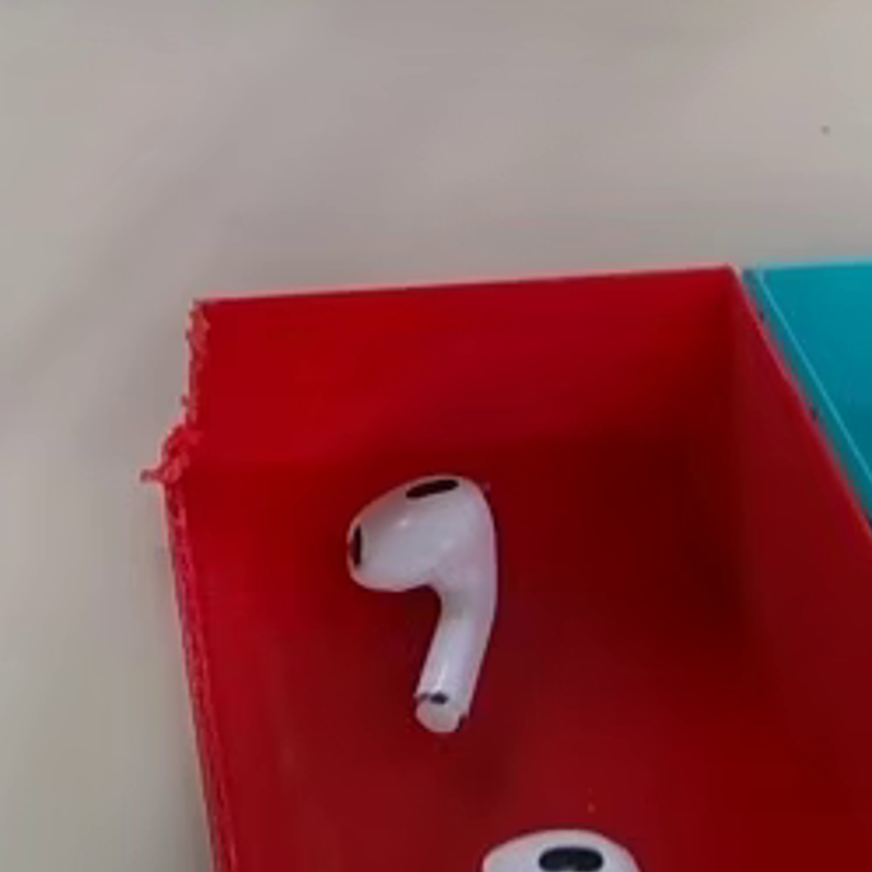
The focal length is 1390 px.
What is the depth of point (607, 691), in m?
0.187
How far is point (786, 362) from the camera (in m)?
0.185
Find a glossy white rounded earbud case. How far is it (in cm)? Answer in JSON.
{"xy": [425, 537], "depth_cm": 18.6}
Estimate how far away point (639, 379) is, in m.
0.202
